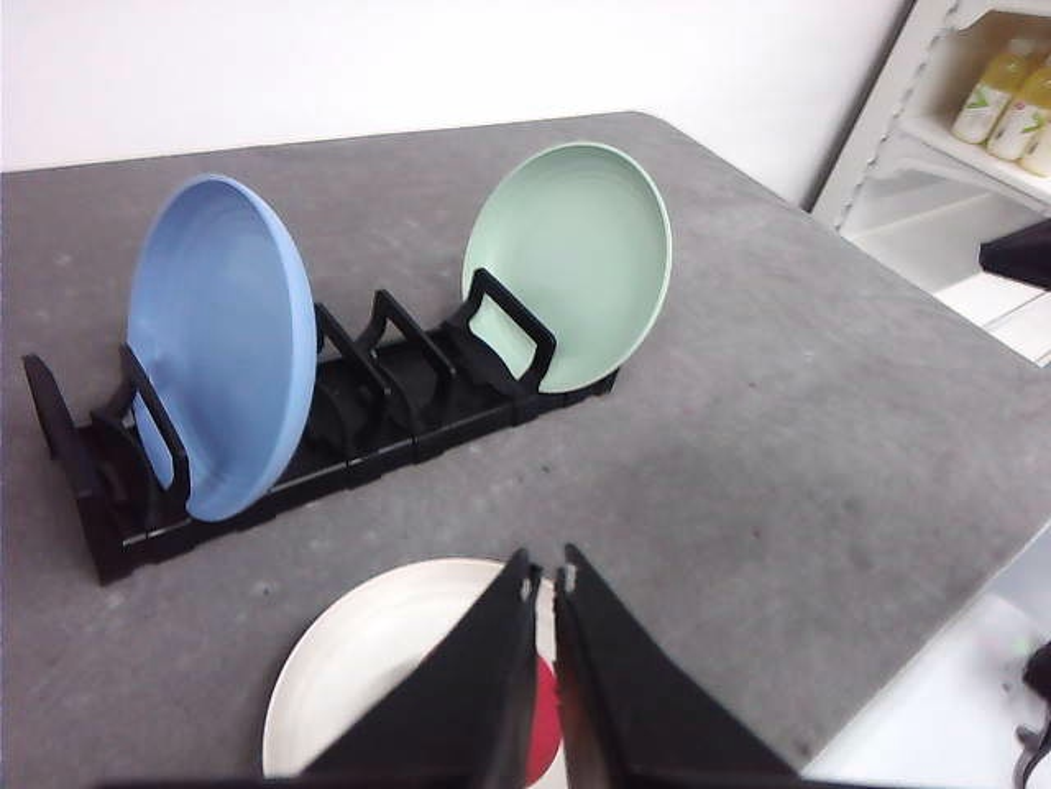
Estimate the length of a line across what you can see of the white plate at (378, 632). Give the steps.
Physical size ≈ 14.2 cm
Edges: (263, 736), (458, 559)
Apparent size = √((458 - 263)² + (736 - 559)²) = 263 px
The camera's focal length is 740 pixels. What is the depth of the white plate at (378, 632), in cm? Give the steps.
Distance from the camera = focal length × physical size / apparent size = 740 × 14.2 / 263 = 40.0 cm
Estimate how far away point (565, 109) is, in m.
1.12
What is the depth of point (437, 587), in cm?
45.9
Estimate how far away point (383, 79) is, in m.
0.89
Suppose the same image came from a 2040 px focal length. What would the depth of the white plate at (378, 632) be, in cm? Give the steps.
Distance from the camera = focal length × physical size / apparent size = 2040 × 14.2 / 263 = 110.1 cm
